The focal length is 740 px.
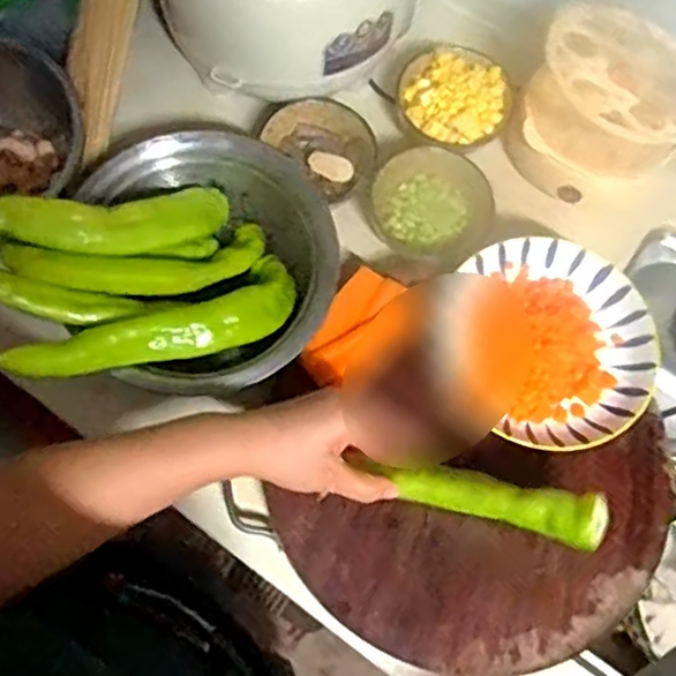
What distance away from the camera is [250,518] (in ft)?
2.048

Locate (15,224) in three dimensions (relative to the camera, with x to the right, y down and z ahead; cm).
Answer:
(-24.2, -8.6, 53.8)

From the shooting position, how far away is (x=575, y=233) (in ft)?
2.401

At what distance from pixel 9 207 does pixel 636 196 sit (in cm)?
54.6

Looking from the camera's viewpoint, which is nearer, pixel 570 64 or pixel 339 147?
pixel 570 64

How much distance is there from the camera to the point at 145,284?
607 mm

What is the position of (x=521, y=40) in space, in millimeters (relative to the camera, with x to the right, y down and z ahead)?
(172, -282, 708)

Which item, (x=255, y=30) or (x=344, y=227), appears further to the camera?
(x=344, y=227)

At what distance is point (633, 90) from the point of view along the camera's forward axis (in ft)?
2.006

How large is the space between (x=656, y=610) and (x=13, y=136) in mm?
789

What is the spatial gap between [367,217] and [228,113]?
0.217 metres

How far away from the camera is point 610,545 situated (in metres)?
0.591

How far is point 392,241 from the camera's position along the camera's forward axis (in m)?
0.693

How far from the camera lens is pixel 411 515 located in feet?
1.927

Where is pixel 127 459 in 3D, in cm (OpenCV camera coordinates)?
(-13.2, 7.5, 45.9)

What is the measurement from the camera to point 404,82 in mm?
702

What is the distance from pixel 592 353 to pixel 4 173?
1.839 ft

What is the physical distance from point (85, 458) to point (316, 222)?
0.277 meters

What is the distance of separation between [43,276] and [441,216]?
352mm

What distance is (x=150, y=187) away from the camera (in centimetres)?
64.7

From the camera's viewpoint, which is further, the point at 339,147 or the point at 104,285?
the point at 339,147
